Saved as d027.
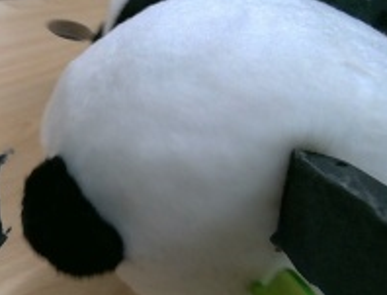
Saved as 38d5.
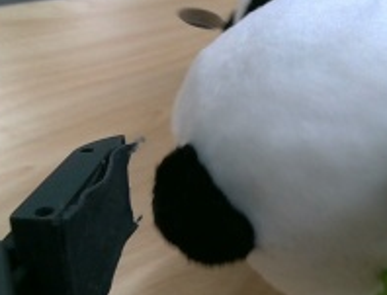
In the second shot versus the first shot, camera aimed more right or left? Left.
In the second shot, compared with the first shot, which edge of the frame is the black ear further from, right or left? Left.
